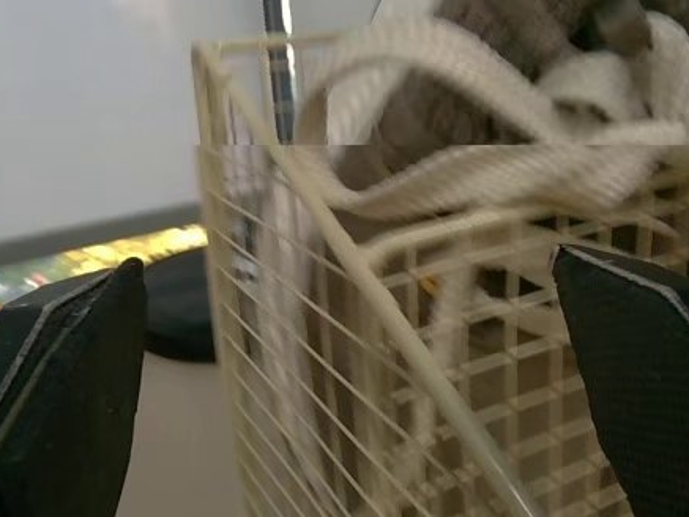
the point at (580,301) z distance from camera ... 3.8 inches
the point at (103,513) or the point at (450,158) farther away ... the point at (450,158)
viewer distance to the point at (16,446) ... 2.2 inches
